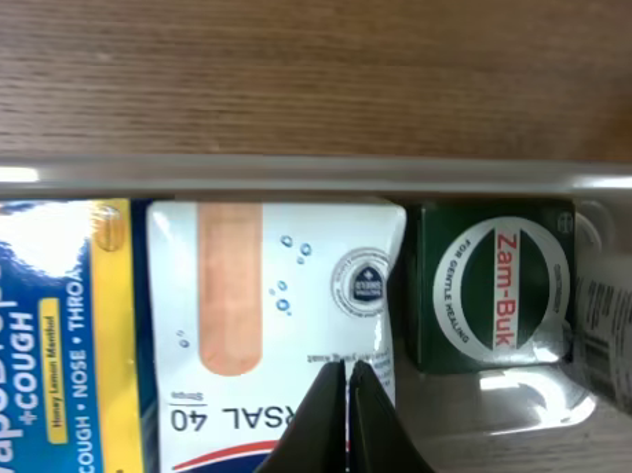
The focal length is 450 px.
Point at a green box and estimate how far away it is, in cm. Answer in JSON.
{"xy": [493, 246], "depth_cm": 16.2}
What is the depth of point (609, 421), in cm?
21.4
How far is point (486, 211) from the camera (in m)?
0.16
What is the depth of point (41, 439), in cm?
13.9
